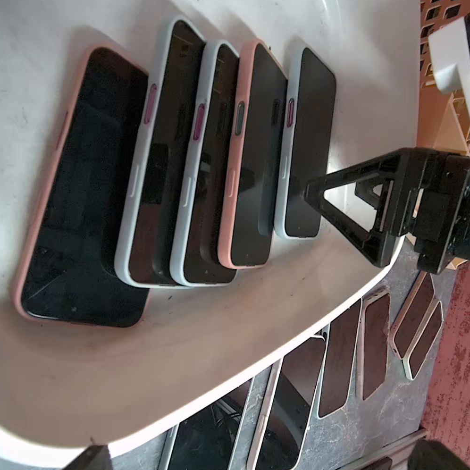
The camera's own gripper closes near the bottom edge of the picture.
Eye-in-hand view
sideways and up-down end effector shift to the pink-cased phone @ column 108, row 45: Left: 9 centimetres / up: 12 centimetres.
forward reach from the fingertips to the pink-cased phone @ column 108, row 45: 16 centimetres.
